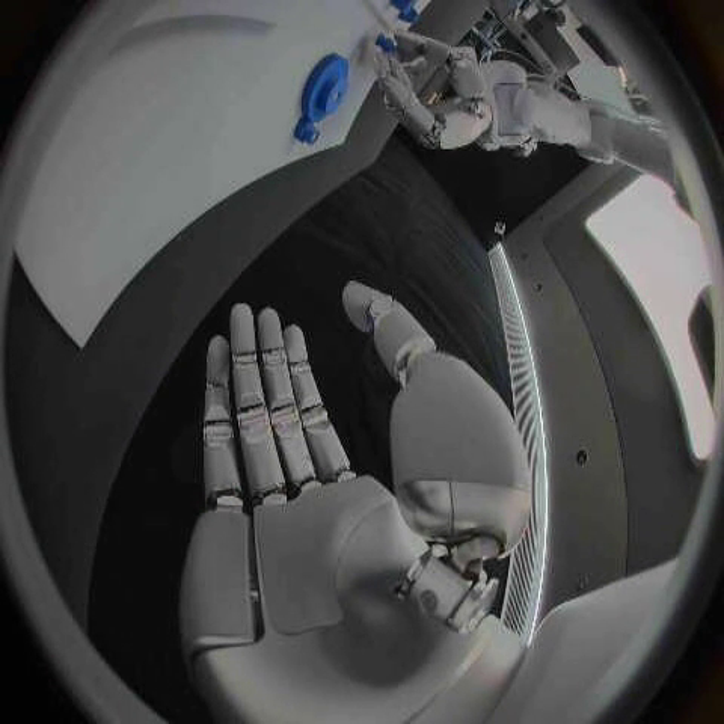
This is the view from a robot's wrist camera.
**What's the range from the camera to pixel column 302, row 202? [mm] Roughly is fine.**
The estimated depth of pixel column 302, row 202 from the camera is 319mm.

**Compare pixel column 213, row 282 with pixel column 430, row 261: which one is closer to the camera?**
When pixel column 213, row 282 and pixel column 430, row 261 are compared by distance to the camera, the closer is pixel column 213, row 282.

**Length of the straight line joining pixel column 448, row 296 and pixel column 430, row 261? [mm] Roughly is fine.**
A straight line from pixel column 448, row 296 to pixel column 430, row 261 would be 214mm long.

**what is distance between pixel column 525, row 343 and pixel column 227, row 160
[mm] Roughly is fine.**
Straight-line distance, pixel column 525, row 343 to pixel column 227, row 160: 1955mm.

**Could you check which is nearer to the camera, pixel column 525, row 343 or pixel column 227, row 160?**
Comparing pixel column 525, row 343 with pixel column 227, row 160, the nearer to the camera is pixel column 227, row 160.

**pixel column 448, row 296 vs pixel column 379, row 438, which is further away**
Ranking pixel column 448, row 296 and pixel column 379, row 438 by depth, the farther comes out as pixel column 448, row 296.

**From pixel column 213, row 282, how far is pixel column 302, row 202? [mm] Roughly is fine.**
The distance of pixel column 213, row 282 from pixel column 302, row 202 is about 210mm.

